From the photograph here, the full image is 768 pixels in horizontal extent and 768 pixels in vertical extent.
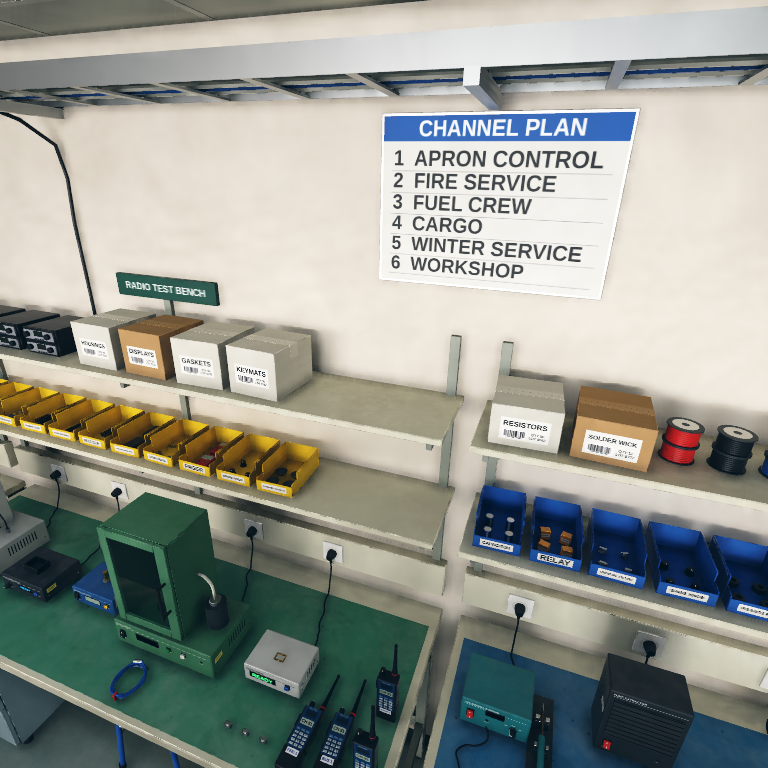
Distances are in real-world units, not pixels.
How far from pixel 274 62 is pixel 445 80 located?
1.212 feet

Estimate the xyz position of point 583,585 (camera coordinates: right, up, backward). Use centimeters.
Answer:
(51.5, -52.0, -121.9)

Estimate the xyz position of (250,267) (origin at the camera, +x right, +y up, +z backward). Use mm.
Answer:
(-440, 384, -1558)

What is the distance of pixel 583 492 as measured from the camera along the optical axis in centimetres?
144.7

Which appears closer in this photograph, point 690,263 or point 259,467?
point 690,263

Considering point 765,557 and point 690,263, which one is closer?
point 690,263

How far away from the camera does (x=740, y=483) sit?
3.477ft

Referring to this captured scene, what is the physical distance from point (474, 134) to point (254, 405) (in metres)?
0.935

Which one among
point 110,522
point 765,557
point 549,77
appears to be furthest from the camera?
point 110,522

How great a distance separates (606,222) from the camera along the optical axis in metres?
1.157

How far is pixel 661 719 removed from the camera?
1247 millimetres

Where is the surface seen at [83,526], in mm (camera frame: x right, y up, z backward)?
(-1393, -660, -2190)

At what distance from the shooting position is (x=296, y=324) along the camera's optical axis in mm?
1578

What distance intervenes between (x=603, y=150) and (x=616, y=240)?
8.31 inches

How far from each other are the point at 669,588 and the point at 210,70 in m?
1.629

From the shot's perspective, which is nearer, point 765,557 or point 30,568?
point 765,557

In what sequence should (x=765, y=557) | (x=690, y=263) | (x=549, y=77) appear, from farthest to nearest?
(x=765, y=557)
(x=690, y=263)
(x=549, y=77)

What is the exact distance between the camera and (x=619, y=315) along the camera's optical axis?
48.46 inches

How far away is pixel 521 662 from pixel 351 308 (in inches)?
52.32

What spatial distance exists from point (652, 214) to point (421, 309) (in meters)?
0.626

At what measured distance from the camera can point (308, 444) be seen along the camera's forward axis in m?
1.751

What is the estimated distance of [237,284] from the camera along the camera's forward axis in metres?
1.599

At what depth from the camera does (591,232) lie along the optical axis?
117.6cm
